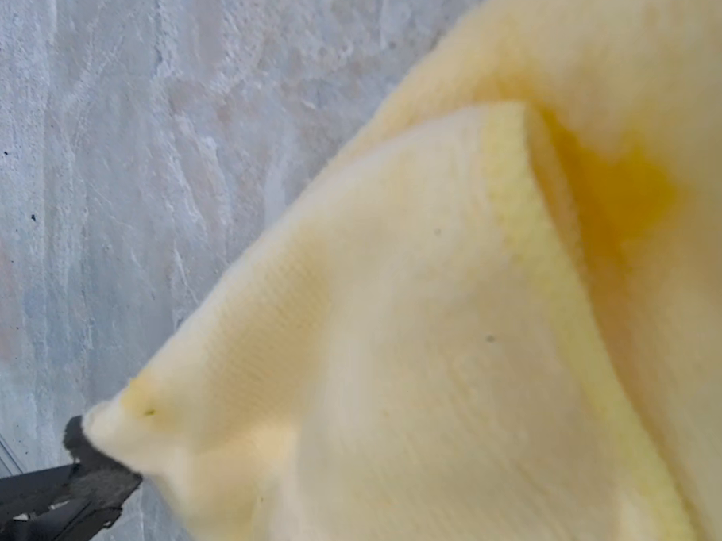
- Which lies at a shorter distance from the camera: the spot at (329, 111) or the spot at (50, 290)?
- The spot at (329, 111).
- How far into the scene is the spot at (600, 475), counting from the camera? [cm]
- Around 8.2 centimeters.
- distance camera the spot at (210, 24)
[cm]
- Around 13.7 centimeters.
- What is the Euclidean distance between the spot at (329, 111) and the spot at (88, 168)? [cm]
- Around 13.2 centimeters.
